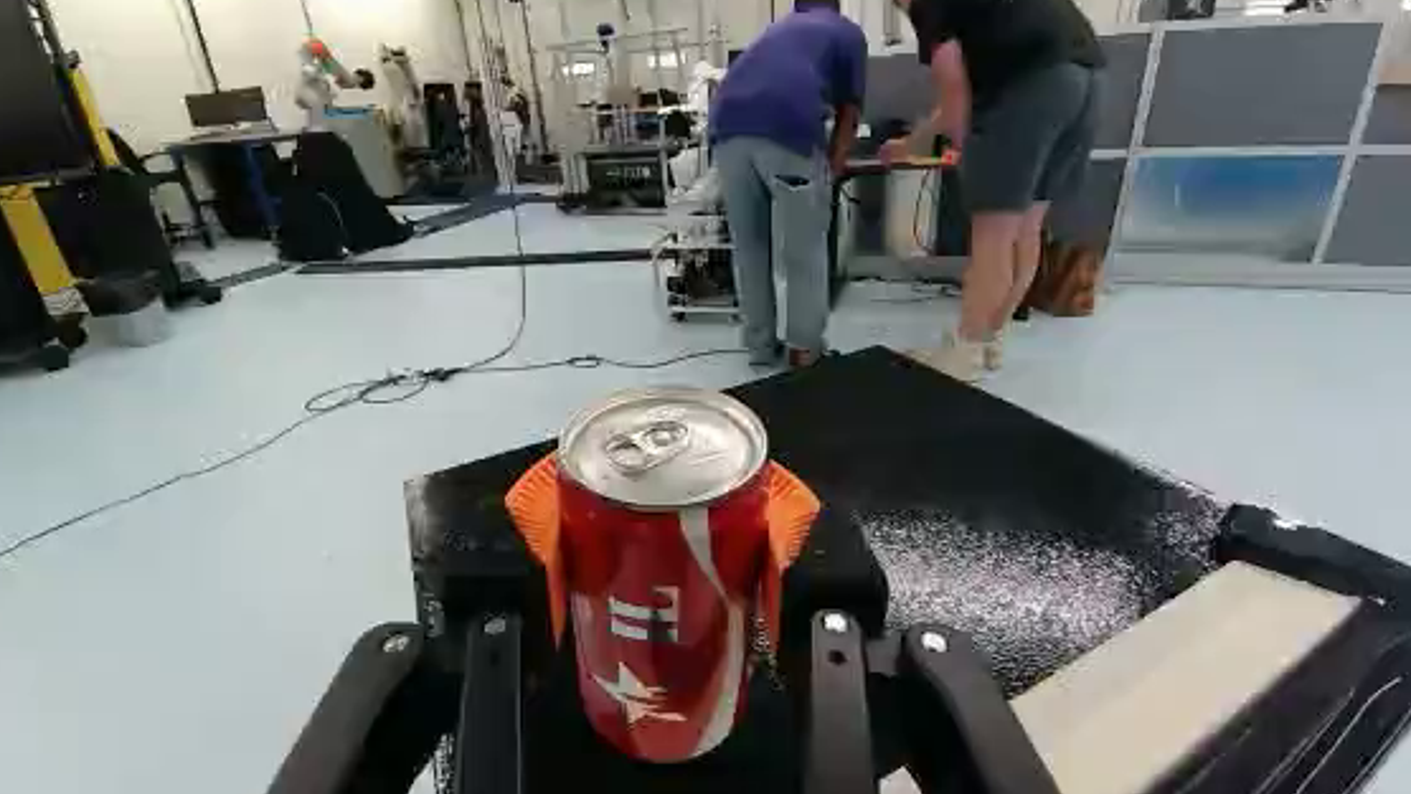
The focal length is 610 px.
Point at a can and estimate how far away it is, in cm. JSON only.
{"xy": [661, 468], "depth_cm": 16.0}
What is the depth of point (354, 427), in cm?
229.3
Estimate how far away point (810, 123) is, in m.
2.032
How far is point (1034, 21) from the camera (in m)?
1.710
